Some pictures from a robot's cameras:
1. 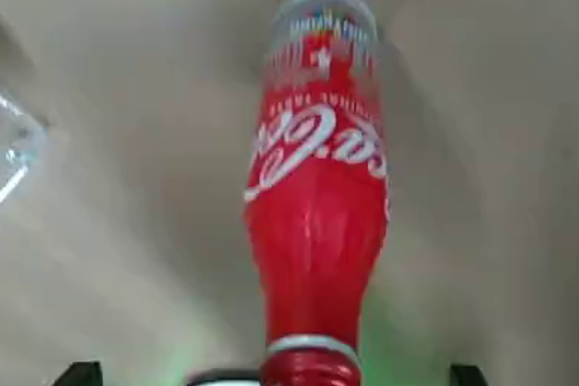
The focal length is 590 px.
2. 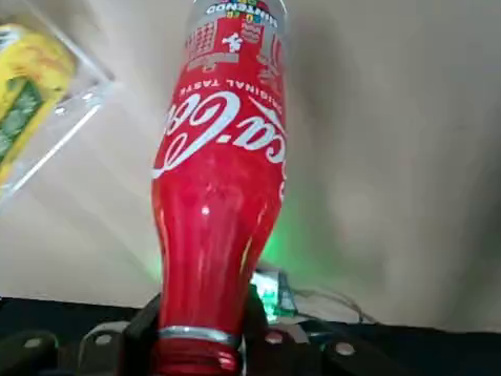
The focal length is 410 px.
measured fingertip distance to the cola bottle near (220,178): 5.3 centimeters.
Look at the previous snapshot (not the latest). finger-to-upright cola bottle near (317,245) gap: 4.2 centimeters.
